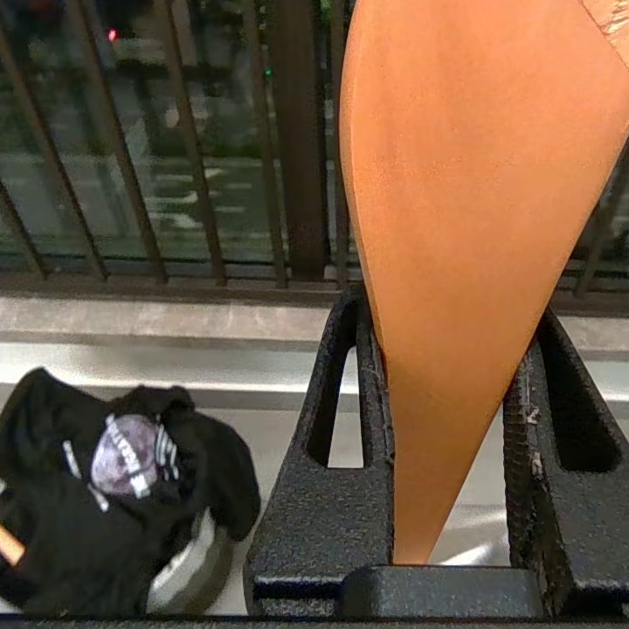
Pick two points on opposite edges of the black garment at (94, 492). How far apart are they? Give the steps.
True span ~ 37.2 cm
Endpoints: (5, 491), (259, 495)
Apparent span = sqrt((259 - 5)**2 + (495 - 491)**2) = 254 px
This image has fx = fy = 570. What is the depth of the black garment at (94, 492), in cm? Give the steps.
Depth = focal length * true span / apparent span = 570 * 37.2 / 254 = 83.5 cm
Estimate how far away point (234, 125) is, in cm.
96.2
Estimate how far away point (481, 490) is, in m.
1.173
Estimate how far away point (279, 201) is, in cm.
105.4
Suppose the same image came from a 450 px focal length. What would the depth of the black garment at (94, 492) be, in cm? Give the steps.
Depth = focal length * true span / apparent span = 450 * 37.2 / 254 = 65.9 cm
